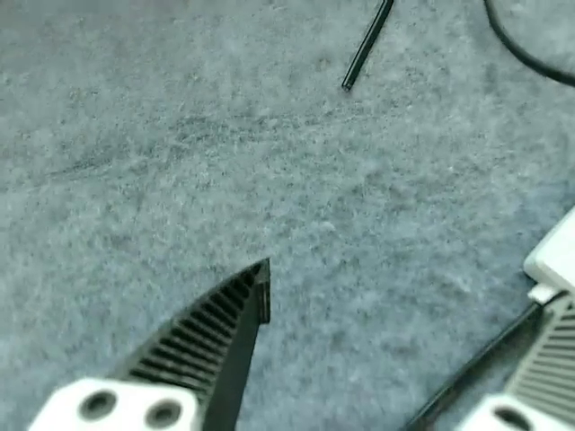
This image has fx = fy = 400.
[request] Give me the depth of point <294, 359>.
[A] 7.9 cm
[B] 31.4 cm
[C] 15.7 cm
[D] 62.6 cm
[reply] [C] 15.7 cm
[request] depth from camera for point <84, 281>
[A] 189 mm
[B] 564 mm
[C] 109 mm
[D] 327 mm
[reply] [A] 189 mm
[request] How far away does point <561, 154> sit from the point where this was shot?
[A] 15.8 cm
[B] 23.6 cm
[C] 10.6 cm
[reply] [A] 15.8 cm
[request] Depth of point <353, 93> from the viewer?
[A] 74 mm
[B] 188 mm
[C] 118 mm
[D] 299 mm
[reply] [B] 188 mm
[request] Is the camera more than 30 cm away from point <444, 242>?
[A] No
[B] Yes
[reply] [A] No
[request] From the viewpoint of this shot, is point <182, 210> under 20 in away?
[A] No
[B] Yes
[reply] [B] Yes
